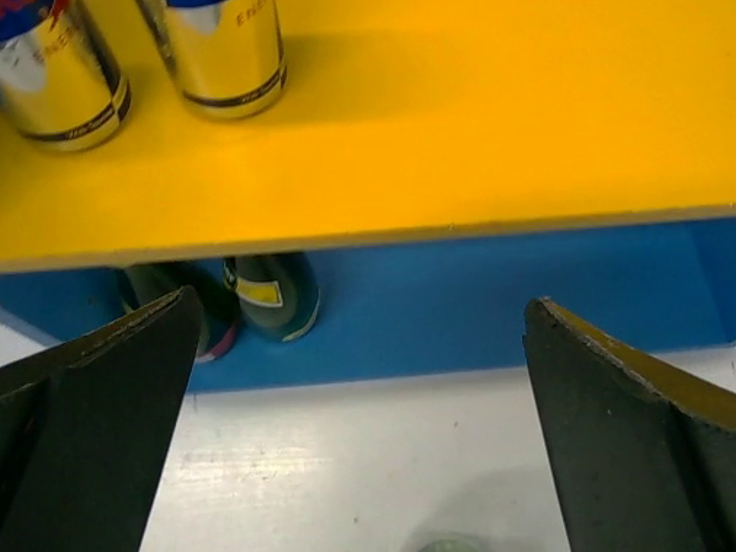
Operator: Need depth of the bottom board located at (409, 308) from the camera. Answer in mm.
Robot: 496 mm
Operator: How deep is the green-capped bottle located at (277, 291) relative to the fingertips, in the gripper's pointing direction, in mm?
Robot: 137 mm
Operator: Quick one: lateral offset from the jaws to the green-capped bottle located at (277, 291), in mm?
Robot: left by 68 mm
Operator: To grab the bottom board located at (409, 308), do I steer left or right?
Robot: right
